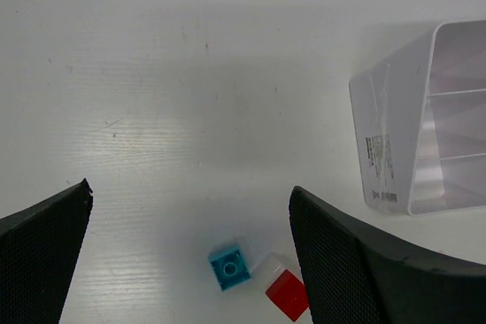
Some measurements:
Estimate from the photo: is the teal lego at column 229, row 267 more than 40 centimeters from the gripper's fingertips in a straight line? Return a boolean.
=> false
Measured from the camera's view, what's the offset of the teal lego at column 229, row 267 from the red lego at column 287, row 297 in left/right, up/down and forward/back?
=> left 5.3 centimeters, then up 2.2 centimeters, then forward 1.7 centimeters
